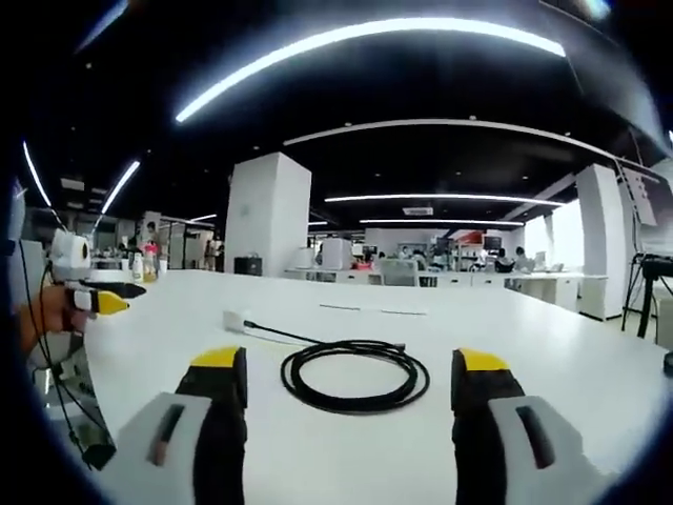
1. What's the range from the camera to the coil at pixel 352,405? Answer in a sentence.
The range from the camera to the coil at pixel 352,405 is 0.16m.
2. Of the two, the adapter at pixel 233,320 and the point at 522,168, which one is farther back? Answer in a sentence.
Between the adapter at pixel 233,320 and the point at 522,168, the object deeper in the scene is the point at 522,168.
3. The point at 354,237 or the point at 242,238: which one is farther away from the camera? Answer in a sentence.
Of the point at 354,237 and the point at 242,238, the more distant from the viewpoint is the point at 354,237.
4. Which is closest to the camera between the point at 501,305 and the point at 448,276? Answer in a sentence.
Between the point at 501,305 and the point at 448,276, the lens is nearest to the point at 501,305.
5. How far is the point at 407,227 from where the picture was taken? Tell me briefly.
The point at 407,227 sits 5.49m from the camera.
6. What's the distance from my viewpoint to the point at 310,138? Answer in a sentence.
In camera coordinates, the point at 310,138 has a depth of 2.91m.
